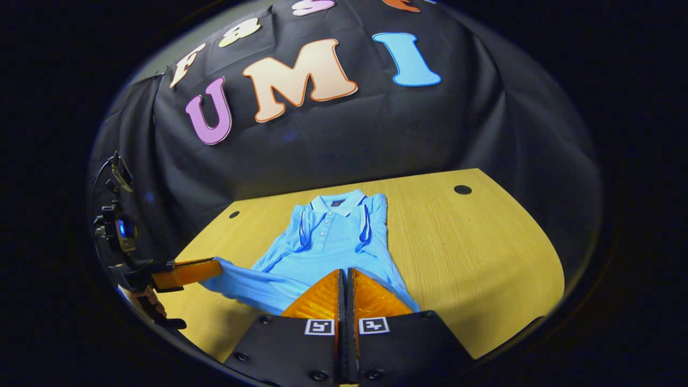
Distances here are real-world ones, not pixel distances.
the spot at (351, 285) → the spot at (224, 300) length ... 349 mm
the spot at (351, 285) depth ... 110 mm
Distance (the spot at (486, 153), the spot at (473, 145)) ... 83 mm
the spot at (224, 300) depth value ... 239 mm
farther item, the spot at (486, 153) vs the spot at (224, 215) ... the spot at (224, 215)
